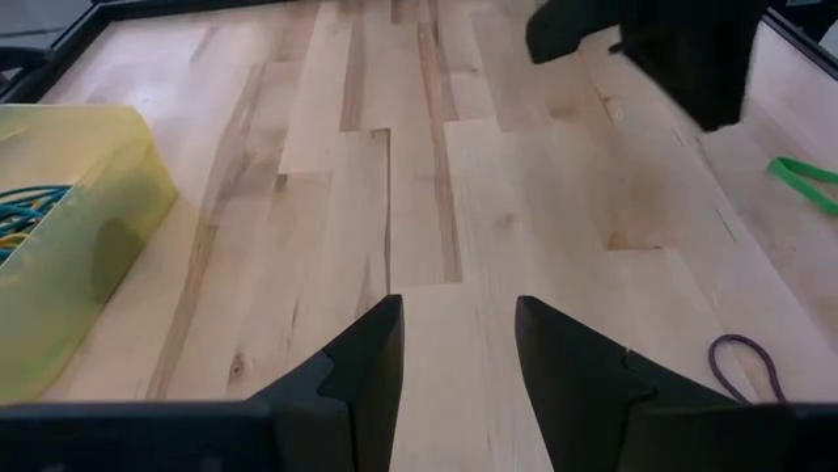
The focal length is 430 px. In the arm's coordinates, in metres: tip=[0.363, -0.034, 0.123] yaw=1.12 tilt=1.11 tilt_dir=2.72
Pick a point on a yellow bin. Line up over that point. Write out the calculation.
Yellow bin: pixel (80, 146)
Where the gripper would land: (462, 456)
Offset right in the image ≈ -0.263 m
Offset up in the image ≈ 0.197 m
Image right, in the arm's axes = (cos(yaw), sin(yaw)) = (cos(1.12), sin(1.12)) = (0.436, 0.900)
Image up, in the arm's axes = (-sin(yaw), cos(yaw)) = (-0.900, 0.436)
Move = offset right · image right + offset up · image up = -0.263 · (0.436, 0.900) + 0.197 · (-0.900, 0.436) = (-0.292, -0.151) m
Goal = tip + move = (0.363, -0.034) + (-0.292, -0.151) = (0.071, -0.185) m
Length of the move = √((-0.292)² + (-0.151)²) = 0.329 m
Lined up already (within 0.02 m)? 0.329 ≥ 0.02, so no
